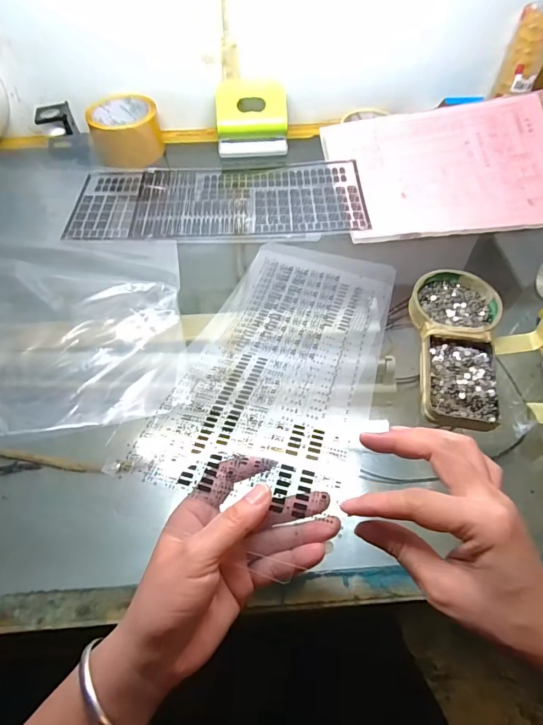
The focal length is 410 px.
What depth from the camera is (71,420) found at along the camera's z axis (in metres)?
0.356

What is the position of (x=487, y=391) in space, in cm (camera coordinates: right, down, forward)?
(19.0, 2.5, 36.3)

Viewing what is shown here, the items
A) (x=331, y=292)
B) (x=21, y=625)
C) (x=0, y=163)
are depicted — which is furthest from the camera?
(x=0, y=163)

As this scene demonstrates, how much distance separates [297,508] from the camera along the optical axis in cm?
26.8

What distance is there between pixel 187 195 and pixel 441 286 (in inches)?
13.43

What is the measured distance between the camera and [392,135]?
0.581m

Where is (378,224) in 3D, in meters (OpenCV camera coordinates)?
(0.130, -0.168, 0.504)

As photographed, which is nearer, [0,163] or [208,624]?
[208,624]

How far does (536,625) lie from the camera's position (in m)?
0.208

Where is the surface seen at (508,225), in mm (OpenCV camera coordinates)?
(289, -167, 501)

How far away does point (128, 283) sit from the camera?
0.433 metres

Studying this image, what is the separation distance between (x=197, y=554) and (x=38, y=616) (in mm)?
142

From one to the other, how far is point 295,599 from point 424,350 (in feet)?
0.785

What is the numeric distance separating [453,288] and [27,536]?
1.865 ft

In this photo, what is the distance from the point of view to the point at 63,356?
0.397 metres

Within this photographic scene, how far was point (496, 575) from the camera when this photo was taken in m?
0.211

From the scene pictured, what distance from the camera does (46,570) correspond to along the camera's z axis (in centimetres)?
49.7

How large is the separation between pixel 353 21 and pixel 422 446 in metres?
0.602

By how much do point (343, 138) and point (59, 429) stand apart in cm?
52.3

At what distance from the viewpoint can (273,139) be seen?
0.598 metres

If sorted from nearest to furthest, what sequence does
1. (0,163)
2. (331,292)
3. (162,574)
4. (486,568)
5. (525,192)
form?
(486,568)
(162,574)
(331,292)
(525,192)
(0,163)

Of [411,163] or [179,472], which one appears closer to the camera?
[179,472]

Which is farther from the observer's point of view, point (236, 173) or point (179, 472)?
point (236, 173)
